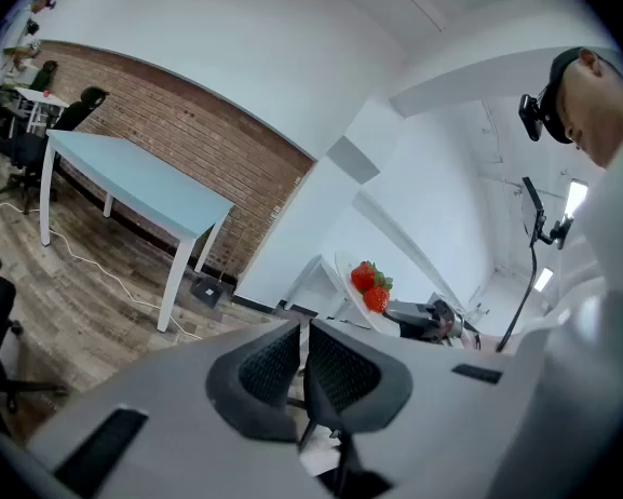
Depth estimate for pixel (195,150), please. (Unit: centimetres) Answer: approximately 98.4 centimetres
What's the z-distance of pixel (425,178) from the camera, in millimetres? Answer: approximately 1472 millimetres
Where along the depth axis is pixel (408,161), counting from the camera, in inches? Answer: approximately 53.2 inches
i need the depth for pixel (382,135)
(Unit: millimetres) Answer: approximately 990 millimetres
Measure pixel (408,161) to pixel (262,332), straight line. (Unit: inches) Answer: approximately 72.6 inches
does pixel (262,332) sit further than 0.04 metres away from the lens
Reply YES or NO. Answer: YES
